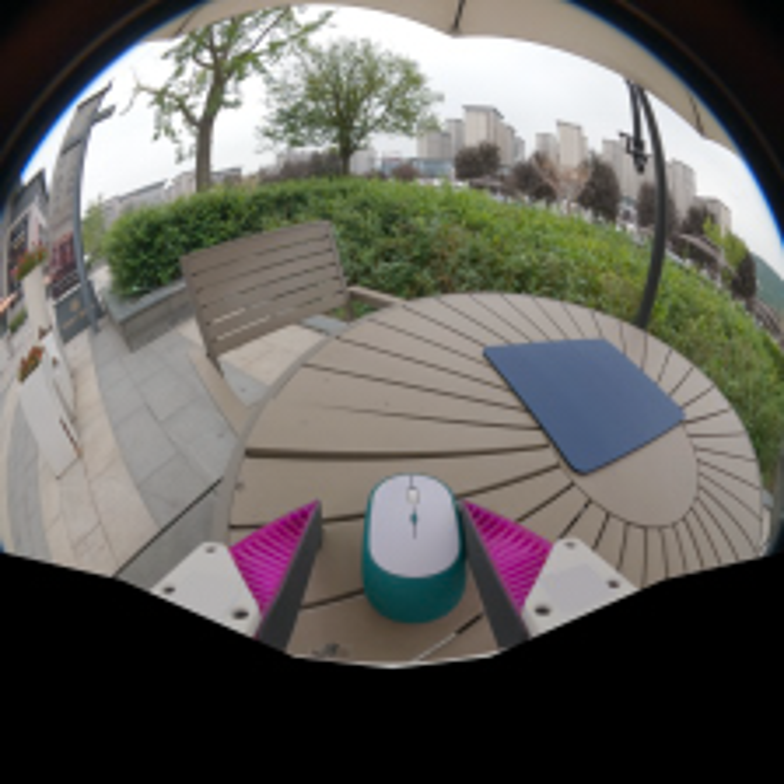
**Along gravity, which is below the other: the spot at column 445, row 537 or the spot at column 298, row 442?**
the spot at column 298, row 442

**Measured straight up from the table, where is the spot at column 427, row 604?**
2.5 cm

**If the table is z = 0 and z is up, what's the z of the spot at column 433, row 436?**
0.0 cm

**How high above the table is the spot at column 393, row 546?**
5.0 cm

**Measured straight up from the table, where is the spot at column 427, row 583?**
4.3 cm

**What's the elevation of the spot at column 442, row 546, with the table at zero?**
4.7 cm

